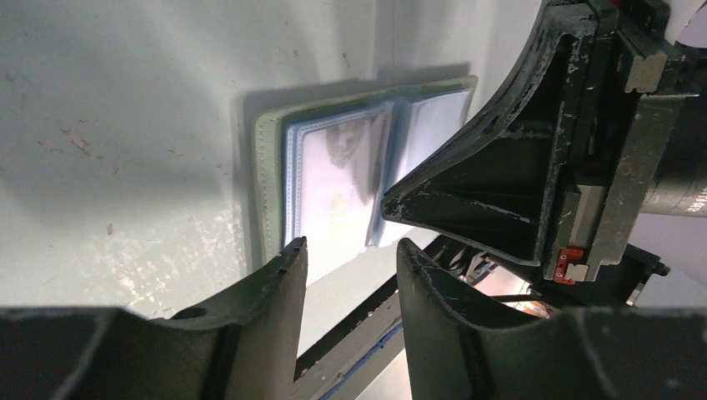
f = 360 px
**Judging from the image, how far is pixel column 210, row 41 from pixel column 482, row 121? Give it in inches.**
4.3 inches

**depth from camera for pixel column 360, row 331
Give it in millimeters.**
290 millimeters

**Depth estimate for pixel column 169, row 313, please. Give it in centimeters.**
14.6 centimeters

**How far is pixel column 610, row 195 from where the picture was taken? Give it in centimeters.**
11.4 centimeters

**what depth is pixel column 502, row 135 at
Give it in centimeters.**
13.3 centimeters

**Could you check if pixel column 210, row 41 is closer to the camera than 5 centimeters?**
No

